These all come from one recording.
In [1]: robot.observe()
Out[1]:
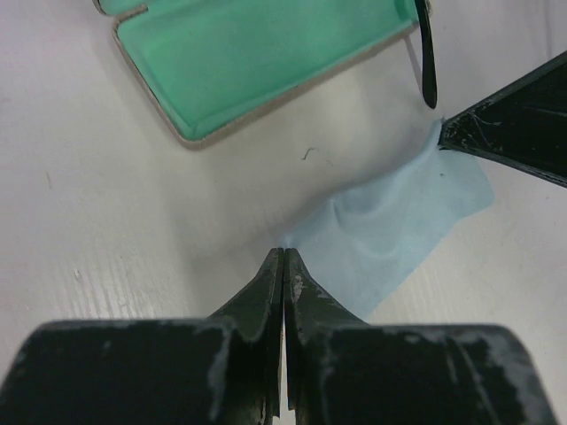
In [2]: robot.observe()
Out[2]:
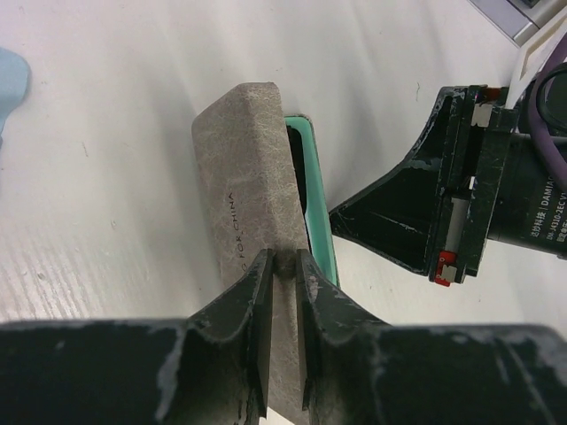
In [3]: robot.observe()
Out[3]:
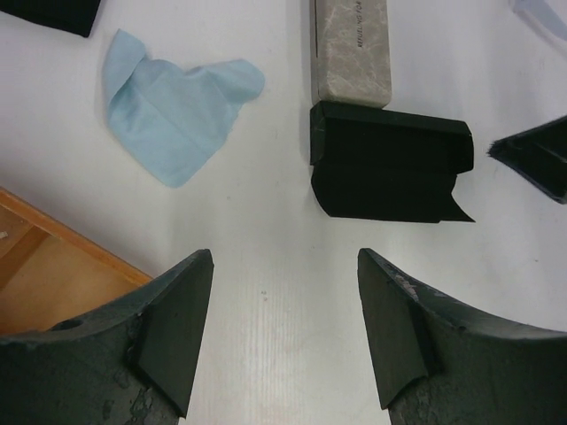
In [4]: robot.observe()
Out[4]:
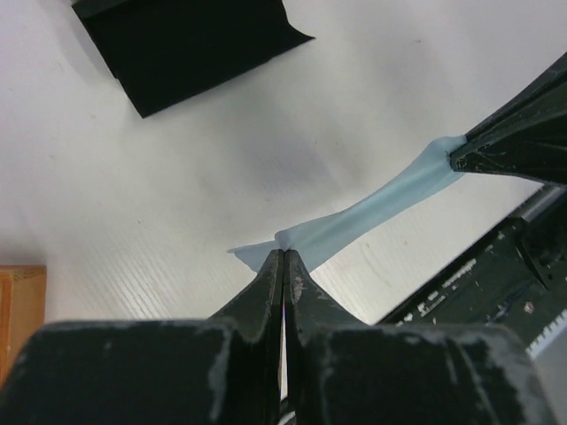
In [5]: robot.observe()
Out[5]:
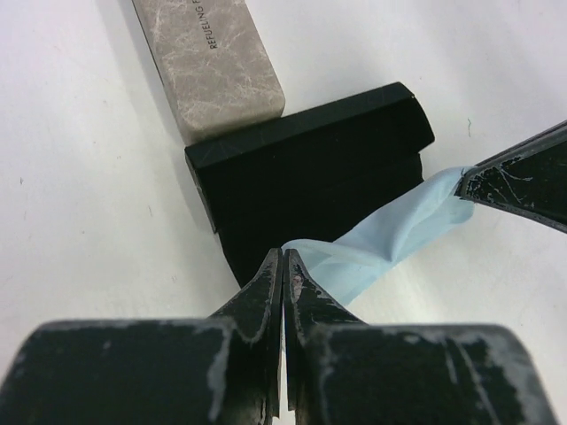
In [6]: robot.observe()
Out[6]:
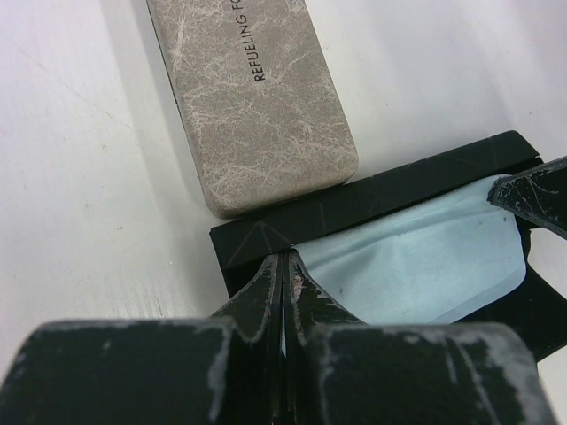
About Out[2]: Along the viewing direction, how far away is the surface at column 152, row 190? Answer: It's about 20 centimetres away.
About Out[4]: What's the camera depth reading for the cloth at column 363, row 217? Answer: That's 17 centimetres.
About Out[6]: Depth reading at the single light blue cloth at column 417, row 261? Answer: 17 centimetres or so.
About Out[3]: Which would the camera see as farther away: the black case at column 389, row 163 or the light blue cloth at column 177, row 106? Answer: Probably the black case.
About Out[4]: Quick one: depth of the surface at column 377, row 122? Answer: Roughly 33 centimetres from the viewpoint.
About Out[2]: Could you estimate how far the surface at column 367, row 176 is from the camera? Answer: Depth: 27 centimetres.
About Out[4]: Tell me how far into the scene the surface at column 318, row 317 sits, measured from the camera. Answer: The surface at column 318, row 317 sits about 8 centimetres away.
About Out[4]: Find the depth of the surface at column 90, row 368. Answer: Looks like 3 centimetres.
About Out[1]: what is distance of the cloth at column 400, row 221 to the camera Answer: 17 centimetres from the camera.
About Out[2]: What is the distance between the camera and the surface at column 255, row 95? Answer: Depth: 14 centimetres.
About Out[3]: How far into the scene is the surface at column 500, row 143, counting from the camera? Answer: Roughly 28 centimetres.
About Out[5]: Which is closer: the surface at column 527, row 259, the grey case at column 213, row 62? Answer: Should be the grey case at column 213, row 62.
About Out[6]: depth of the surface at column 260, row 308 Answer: The depth is 8 centimetres.
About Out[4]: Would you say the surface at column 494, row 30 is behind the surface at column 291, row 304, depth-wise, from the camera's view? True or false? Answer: True
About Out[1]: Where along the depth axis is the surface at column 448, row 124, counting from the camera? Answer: 16 centimetres from the camera.
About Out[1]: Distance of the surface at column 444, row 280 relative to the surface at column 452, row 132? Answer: Roughly 9 centimetres in a straight line.
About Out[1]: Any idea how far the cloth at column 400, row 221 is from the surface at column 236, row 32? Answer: It comes to 13 centimetres.
